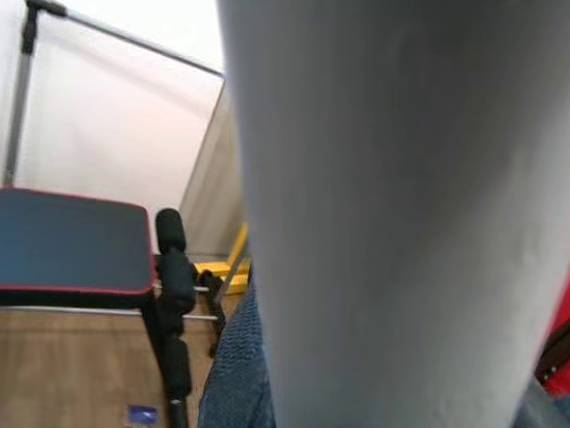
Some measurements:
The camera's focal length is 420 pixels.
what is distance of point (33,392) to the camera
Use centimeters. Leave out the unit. 95.0
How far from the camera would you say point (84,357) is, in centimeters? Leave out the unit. 105.9
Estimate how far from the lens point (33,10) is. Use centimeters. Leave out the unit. 86.8
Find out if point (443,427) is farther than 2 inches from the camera yes
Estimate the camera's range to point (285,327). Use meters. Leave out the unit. 0.080
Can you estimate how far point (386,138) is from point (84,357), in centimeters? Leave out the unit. 118.2
